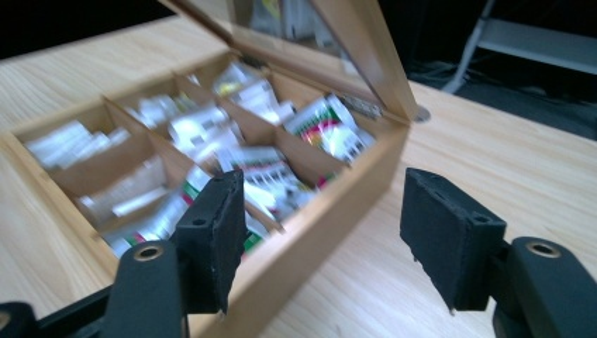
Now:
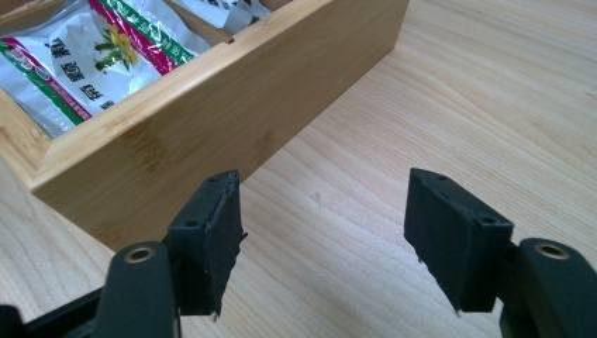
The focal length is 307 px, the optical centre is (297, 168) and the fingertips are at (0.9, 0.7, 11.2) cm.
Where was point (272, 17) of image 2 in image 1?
[308, 206]
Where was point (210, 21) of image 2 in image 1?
[263, 210]
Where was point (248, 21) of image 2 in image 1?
[290, 209]
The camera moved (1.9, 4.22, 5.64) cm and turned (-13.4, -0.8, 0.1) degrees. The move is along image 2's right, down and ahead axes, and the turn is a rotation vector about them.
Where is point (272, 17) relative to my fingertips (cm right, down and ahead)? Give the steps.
In image 1: (308, 206)
Lens distortion: small
With the camera's turn undone = (308, 206) rotated by (13.4, 0.8, -0.1) degrees = (312, 134)
Disparity in y = 134 − 17 = 117 px
Pixels from centre = 134 − 168 = -34 px
Depth = (focal length × move down − pixels from centre × move ahead) / disparity = (307 × 4.22 − (-34) × 5.64) / 117 = (1295.54 − (-191.76)) / 117 = 1487.3 / 117 = 12.7 cm
Right of the camera = (x − centre x) × depth / focal length = (272 − 297) × 12.7 / 307 = -1.0 cm
Down from the camera = (y − centre y) × depth / focal length = (17 − 168) × 12.7 / 307 = -6.2 cm
From the fingertips = (right, down, depth) − fingertips = (-1.0, -6.2, 12.7) − (0.9, 0.7, 11.2) = (-1.9, -6.9, 1.5) cm
Between the fingers? no
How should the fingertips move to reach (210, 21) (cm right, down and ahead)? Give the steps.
In image 1: (263, 210)
Lens distortion: small
With the camera's turn undone = (263, 210) rotated by (13.4, 0.8, -0.1) degrees = (268, 138)
Disparity in y = 138 − 21 = 117 px
Pixels from centre = 138 − 168 = -30 px
Depth = (focal length × move down − pixels from centre × move ahead) / disparity = (307 × 4.22 − (-30) × 5.64) / 117 = (1295.54 − (-169.2)) / 117 = 1464.74 / 117 = 12.5 cm
Right of the camera = (x − centre x) × depth / focal length = (210 − 297) × 12.5 / 307 = -3.5 cm
Down from the camera = (y − centre y) × depth / focal length = (21 − 168) × 12.5 / 307 = -6.0 cm
From the fingertips = (right, down, depth) − fingertips = (-3.5, -6.0, 12.5) − (0.9, 0.7, 11.2) = (-4.4, -6.7, 1.3) cm
Between the fingers? no
